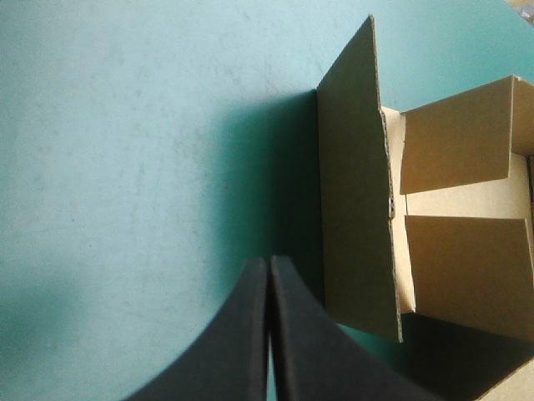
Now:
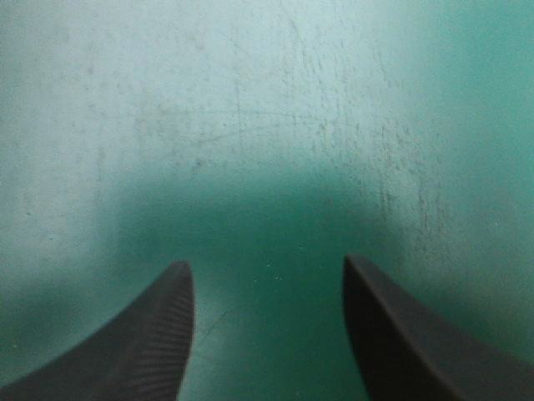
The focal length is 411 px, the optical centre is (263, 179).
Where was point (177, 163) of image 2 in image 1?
[205, 185]
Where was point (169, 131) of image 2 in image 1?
[201, 155]
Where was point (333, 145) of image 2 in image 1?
hidden
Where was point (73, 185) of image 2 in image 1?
[111, 196]
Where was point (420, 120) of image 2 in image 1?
hidden
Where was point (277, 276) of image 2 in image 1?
hidden
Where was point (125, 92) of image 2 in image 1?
[166, 115]
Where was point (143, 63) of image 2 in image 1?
[184, 90]
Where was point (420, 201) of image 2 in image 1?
hidden
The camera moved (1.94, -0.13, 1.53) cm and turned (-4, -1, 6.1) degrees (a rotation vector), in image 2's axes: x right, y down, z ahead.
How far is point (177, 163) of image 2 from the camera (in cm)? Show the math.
In image 1: (205, 185)
Lens distortion: small
Corrected for the turn = (205, 185) rotated by (4, 1, -6.1) degrees = (212, 162)
Disparity in x = 212 - 177 = 35 px
Pixels from centre = 212 - 263 = -51 px
Depth = (focal length · move right - pixels from centre · move ahead) / disparity = (411 · 1.94 - (-51) · 1.53) / 35 = (797.34 - (-78.03)) / 35 = 875.37 / 35 = 25.0 cm
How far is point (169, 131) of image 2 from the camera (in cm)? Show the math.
In image 1: (201, 155)
Lens distortion: small
Corrected for the turn = (201, 155) rotated by (4, 1, -6.1) degrees = (204, 133)
Disparity in x = 204 - 169 = 35 px
Pixels from centre = 204 - 263 = -59 px
Depth = (focal length · move right - pixels from centre · move ahead) / disparity = (411 · 1.94 - (-59) · 1.53) / 35 = (797.34 - (-90.27)) / 35 = 887.61 / 35 = 25.4 cm
